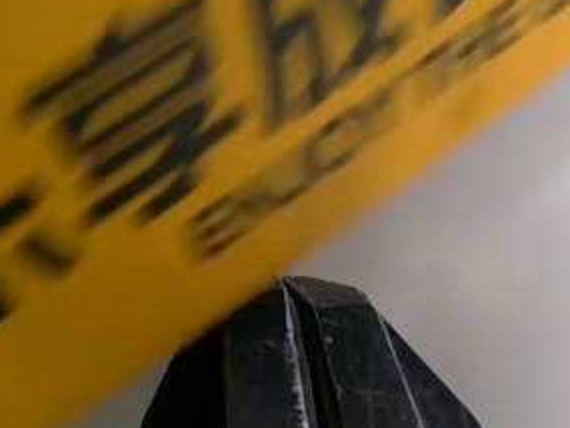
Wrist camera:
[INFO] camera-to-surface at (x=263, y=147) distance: 6.7 cm
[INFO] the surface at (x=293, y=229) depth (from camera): 7.1 cm
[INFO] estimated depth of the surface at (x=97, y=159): 5.9 cm
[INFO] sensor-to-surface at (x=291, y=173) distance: 7.0 cm
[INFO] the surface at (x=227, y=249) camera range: 6.8 cm
